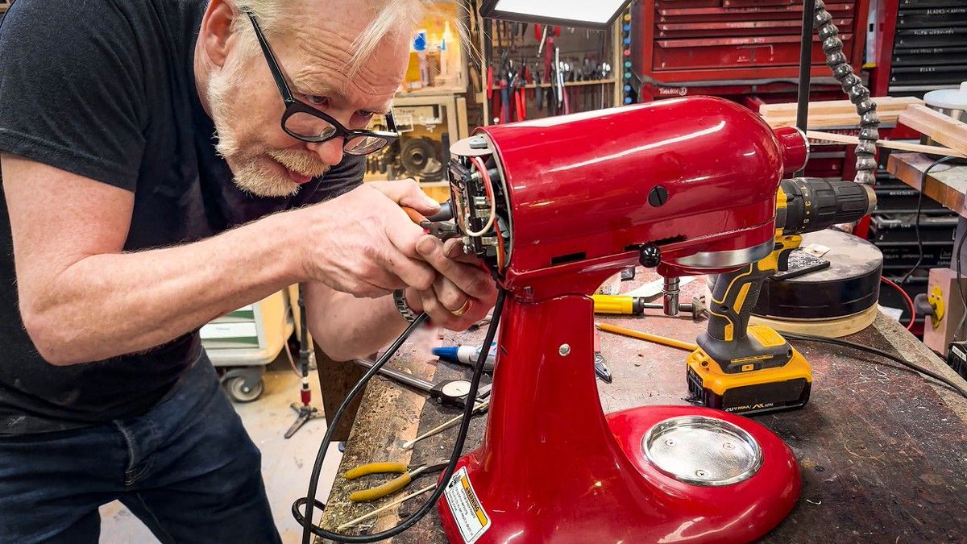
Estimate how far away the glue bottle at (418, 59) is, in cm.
265.0
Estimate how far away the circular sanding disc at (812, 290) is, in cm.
130.2
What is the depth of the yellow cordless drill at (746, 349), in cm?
109.2
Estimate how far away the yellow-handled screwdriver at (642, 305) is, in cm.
141.3
